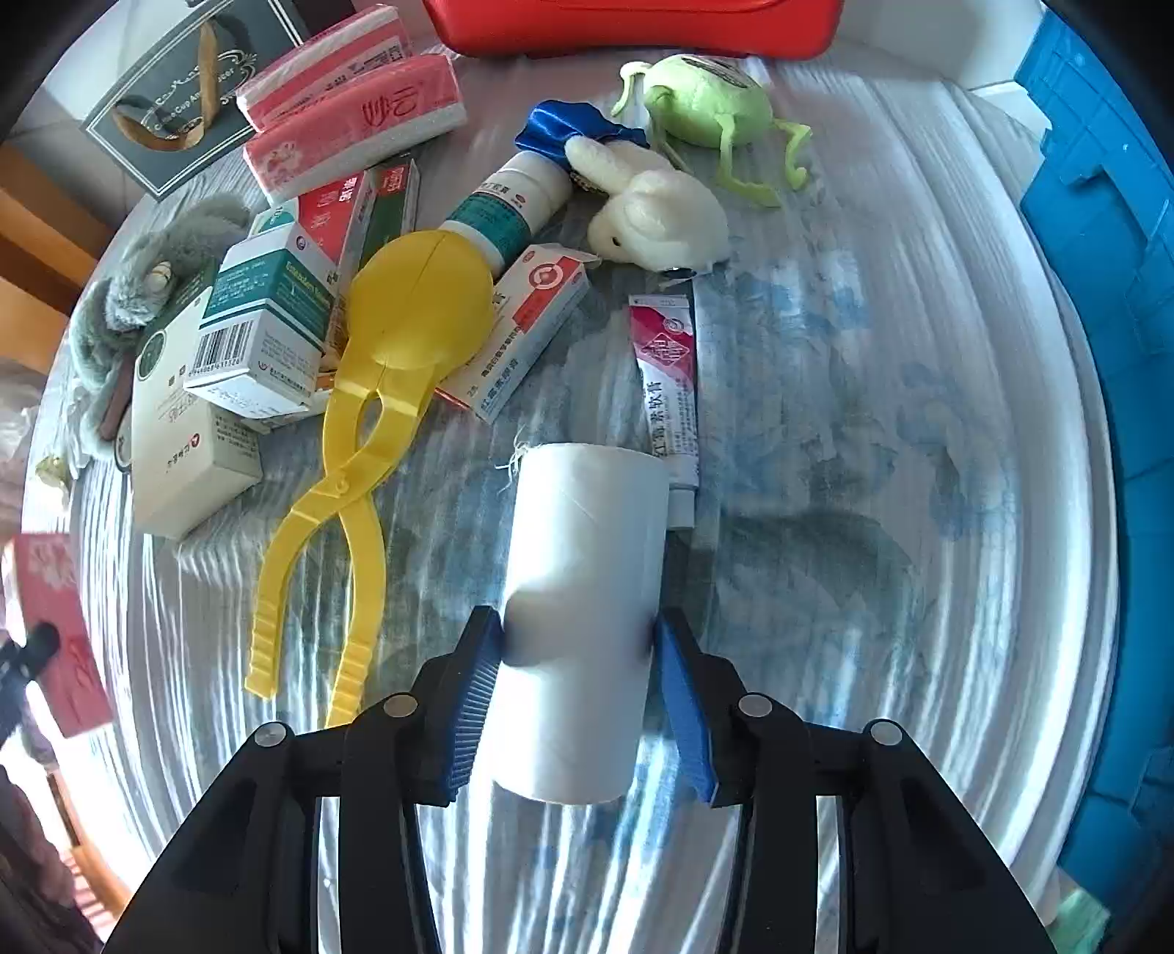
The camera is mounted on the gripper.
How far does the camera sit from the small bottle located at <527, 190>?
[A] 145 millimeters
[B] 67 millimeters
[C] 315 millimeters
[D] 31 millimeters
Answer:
A
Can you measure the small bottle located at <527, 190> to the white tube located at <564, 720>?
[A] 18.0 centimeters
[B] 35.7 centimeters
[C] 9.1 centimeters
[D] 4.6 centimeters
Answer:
A
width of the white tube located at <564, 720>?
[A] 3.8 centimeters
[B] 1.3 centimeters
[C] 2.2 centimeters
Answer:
A
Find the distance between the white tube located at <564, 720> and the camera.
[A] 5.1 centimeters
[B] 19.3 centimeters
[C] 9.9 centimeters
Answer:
C
